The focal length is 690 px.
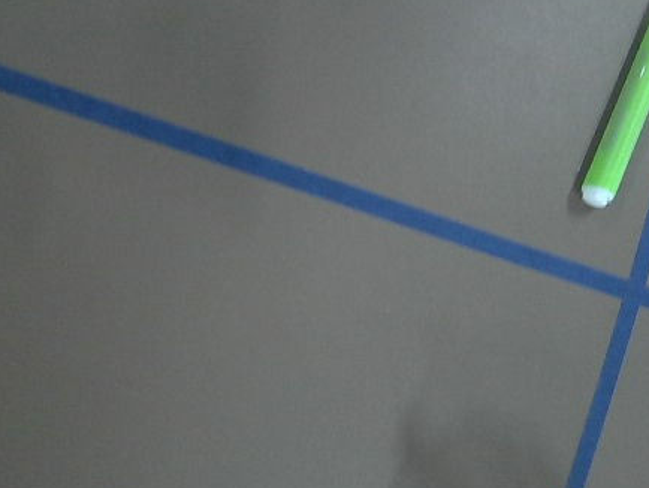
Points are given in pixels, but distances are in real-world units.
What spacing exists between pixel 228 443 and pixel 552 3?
25.3 cm

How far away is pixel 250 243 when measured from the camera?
30.3 centimetres

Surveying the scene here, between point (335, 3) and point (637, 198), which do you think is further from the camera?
point (637, 198)

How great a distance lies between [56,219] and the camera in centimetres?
28.9

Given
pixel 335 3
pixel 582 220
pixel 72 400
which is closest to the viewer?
pixel 72 400

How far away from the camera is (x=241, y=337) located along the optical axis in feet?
0.992

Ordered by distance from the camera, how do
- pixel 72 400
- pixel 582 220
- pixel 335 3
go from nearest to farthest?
pixel 72 400 → pixel 335 3 → pixel 582 220

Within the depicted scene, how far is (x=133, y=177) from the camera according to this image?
0.295 m

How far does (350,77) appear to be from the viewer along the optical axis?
12.29 inches

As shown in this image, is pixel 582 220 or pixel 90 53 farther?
pixel 582 220

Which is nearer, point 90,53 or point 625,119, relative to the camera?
point 90,53

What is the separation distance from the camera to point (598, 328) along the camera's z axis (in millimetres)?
333

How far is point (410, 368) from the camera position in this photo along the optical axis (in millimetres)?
316

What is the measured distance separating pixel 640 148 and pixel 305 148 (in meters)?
0.167

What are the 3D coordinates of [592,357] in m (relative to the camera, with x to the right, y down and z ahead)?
(0.131, 0.055, 0.333)

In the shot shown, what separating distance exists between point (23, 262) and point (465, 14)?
22.2cm

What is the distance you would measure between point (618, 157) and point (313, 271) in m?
0.154

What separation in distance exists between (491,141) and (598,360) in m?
0.119

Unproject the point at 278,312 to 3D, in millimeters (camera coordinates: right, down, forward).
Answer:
(-20, 30, 305)

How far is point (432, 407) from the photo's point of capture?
318mm

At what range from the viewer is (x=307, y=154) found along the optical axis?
0.308m

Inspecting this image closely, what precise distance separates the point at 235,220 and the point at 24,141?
90 millimetres

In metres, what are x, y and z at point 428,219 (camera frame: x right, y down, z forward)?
(0.048, -0.011, 0.318)
